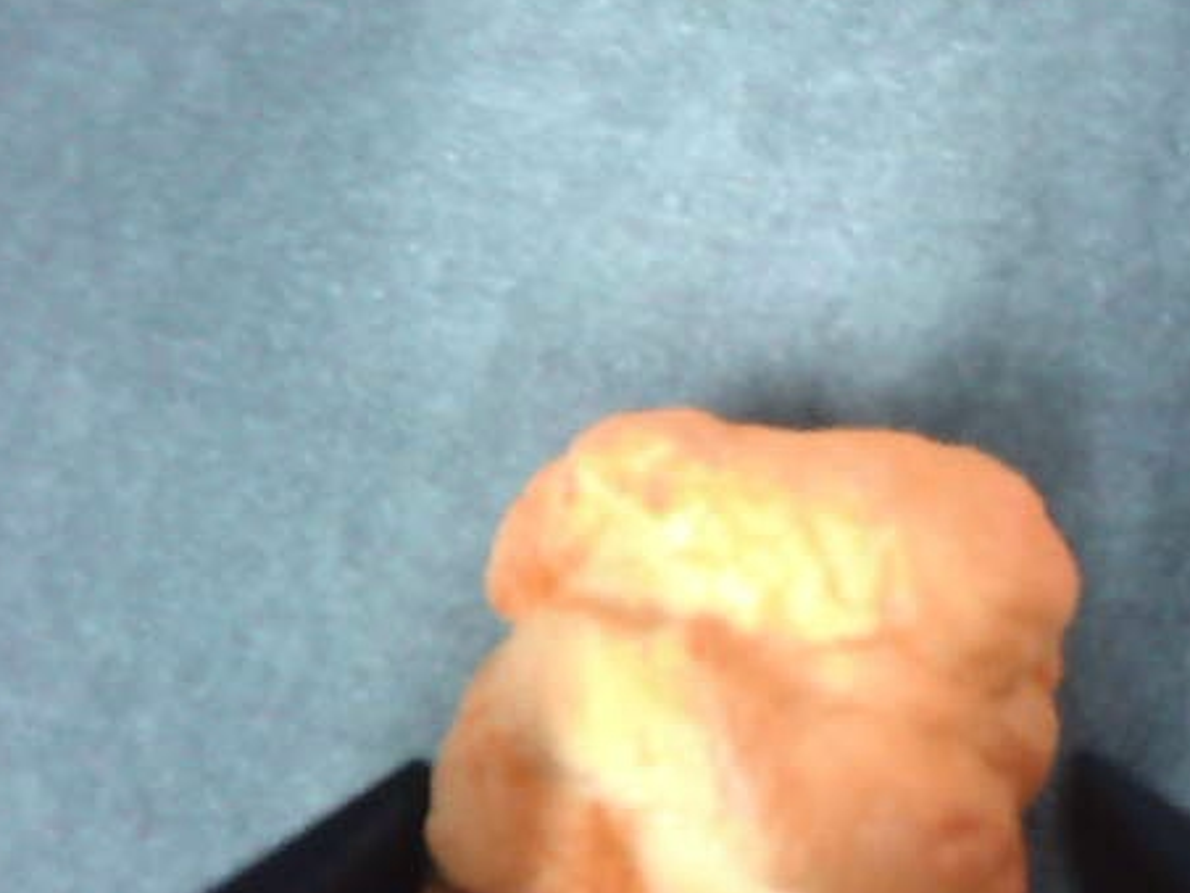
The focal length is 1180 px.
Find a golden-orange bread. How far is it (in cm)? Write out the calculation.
Pixel: (746, 752)
Opposite edges: (441, 757), (1023, 850)
Size in the image = sqrt((1023 - 441)^2 + (850 - 757)^2) = 589 px
True size ≈ 5.1 cm
Depth = focal length * true size / size in the image = 1180 * 5.1 / 589 = 10.2 cm
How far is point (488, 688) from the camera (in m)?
0.105
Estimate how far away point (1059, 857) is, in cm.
13.1
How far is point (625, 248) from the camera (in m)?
0.146
